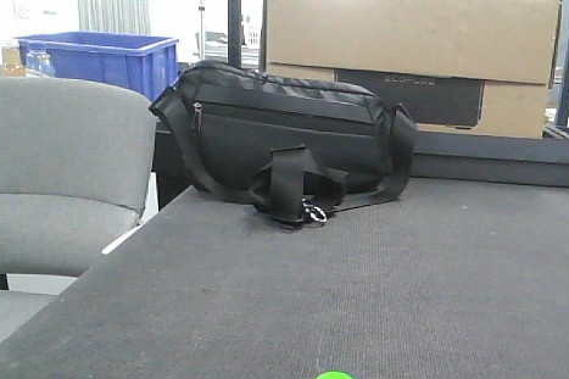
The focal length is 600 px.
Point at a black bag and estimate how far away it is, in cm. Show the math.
Position in the image: (295, 129)
Edges: (163, 128), (411, 170)
Size in pixels = sqrt((411 - 163)**2 + (170 - 128)**2) = 252 px
Physical size ~ 34.7 cm
Depth = focal length * physical size / size in pixels = 600 * 34.7 / 252 = 82.6 cm
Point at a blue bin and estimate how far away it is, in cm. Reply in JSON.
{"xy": [100, 57], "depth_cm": 147.1}
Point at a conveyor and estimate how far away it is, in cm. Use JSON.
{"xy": [539, 317], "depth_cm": 52.7}
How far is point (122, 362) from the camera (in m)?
0.426
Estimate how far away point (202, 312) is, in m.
0.504
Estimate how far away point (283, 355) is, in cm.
44.3
